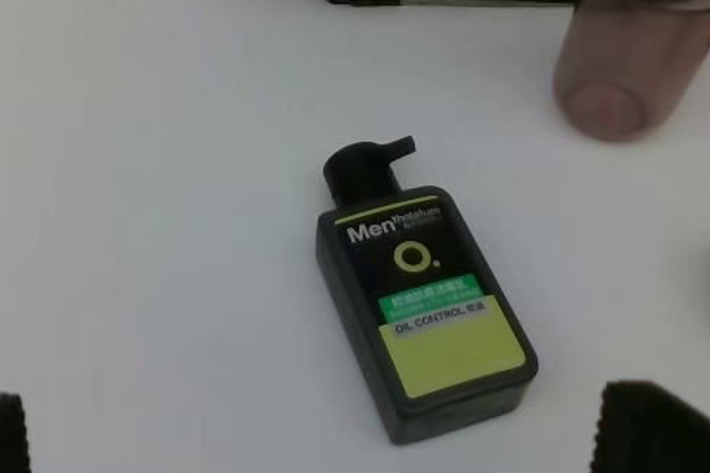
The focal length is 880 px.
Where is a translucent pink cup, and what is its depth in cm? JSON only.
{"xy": [644, 25], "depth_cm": 40.4}
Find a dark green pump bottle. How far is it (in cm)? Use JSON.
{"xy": [425, 311], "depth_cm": 37.6}
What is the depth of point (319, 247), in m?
0.418
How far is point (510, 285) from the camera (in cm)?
43.0
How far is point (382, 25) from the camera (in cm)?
54.0
